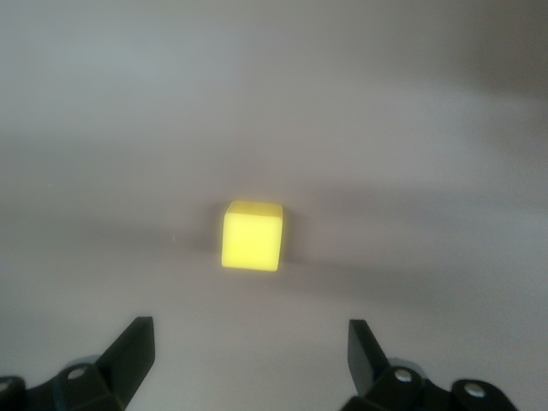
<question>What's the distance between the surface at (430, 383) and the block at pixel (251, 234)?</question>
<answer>about 19.4 cm</answer>
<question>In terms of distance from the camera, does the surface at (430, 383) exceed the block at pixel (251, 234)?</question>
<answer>nope</answer>
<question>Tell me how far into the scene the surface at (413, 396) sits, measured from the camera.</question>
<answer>about 9.5 cm</answer>
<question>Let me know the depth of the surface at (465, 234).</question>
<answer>about 33.0 cm</answer>
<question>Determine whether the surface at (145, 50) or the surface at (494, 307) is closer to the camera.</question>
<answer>the surface at (145, 50)</answer>
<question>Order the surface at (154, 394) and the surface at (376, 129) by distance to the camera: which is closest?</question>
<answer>the surface at (376, 129)</answer>
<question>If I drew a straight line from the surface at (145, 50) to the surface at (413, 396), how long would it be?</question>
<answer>about 32.0 cm</answer>
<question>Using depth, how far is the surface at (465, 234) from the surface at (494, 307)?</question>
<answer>about 9.3 cm</answer>
